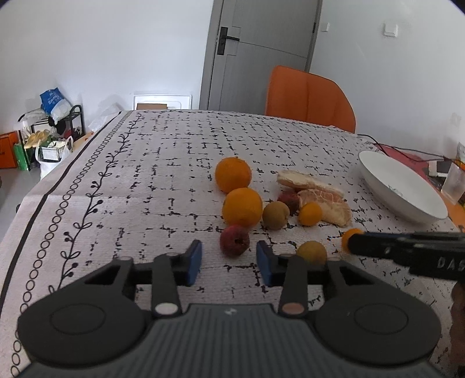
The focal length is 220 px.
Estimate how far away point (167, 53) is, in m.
1.323
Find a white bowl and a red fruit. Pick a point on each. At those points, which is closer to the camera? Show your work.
White bowl: at (399, 187), depth ≈ 32.8 cm
Red fruit: at (234, 242), depth ≈ 16.4 cm
Compare the depths: 16.4 < 32.8
Closer to the camera: red fruit
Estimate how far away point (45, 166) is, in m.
1.133
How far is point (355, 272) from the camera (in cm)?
7.8
